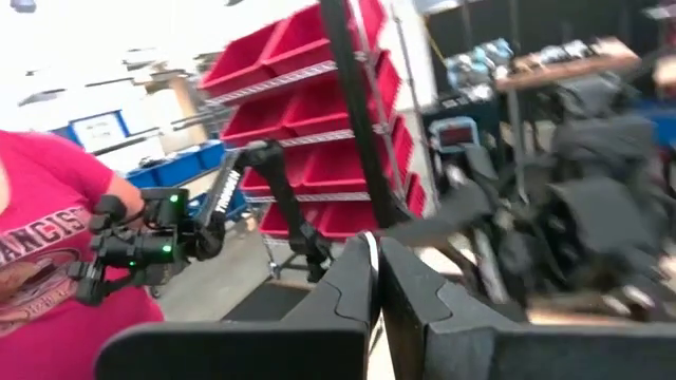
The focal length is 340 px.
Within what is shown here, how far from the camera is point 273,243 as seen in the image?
272.7cm

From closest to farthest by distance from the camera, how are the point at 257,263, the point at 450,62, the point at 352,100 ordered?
the point at 352,100 → the point at 450,62 → the point at 257,263

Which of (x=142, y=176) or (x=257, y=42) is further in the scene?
(x=142, y=176)

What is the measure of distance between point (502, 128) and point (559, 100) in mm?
2709

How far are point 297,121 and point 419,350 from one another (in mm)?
1953

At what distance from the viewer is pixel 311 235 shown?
2.771ft

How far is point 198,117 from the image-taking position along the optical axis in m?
3.538

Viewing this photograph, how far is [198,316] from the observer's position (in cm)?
259.6

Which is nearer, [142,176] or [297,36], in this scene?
[297,36]

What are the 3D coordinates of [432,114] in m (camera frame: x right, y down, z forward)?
(0.783, -0.648, 2.856)

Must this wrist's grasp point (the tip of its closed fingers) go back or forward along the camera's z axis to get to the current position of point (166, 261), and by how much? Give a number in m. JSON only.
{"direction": "forward", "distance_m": 0.392}

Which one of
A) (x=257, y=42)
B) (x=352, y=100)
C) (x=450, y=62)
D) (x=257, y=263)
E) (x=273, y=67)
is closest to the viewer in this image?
(x=352, y=100)

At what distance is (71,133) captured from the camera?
7.856 feet

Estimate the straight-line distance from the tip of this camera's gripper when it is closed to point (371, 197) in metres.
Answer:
0.585

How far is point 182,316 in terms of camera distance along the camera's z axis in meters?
2.658

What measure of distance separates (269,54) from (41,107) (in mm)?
1852

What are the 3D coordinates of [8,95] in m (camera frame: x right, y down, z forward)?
(-2.597, -0.757, 2.656)

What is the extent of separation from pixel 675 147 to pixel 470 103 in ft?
4.099

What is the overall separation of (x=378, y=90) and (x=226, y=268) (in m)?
2.411

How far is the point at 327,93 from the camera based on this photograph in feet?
6.349

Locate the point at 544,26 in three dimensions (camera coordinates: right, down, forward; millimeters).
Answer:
(2287, -1838, 3756)

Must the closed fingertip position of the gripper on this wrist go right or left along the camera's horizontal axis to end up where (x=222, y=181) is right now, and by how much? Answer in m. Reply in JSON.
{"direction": "left", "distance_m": 0.232}

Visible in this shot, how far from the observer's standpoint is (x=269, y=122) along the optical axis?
2126 millimetres

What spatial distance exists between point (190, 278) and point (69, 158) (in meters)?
3.019

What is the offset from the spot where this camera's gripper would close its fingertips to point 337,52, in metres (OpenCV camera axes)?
(-0.014, -0.267, 0.496)

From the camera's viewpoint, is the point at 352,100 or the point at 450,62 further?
the point at 450,62

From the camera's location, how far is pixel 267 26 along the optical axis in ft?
6.878
